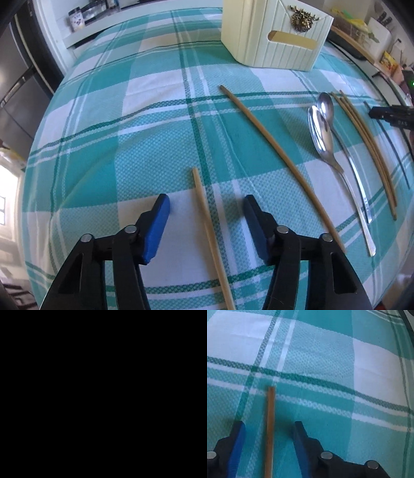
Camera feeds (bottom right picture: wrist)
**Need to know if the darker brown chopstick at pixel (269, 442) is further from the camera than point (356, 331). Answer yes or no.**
no

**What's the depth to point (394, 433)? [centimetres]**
I'd estimate 15.0 cm.

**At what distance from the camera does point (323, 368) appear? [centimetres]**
The depth is 15.7 cm.

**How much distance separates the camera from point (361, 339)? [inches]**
That's 7.4 in.

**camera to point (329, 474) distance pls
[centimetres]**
It's about 7.0 cm away.

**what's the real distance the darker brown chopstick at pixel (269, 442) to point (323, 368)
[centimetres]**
About 8.7 cm.

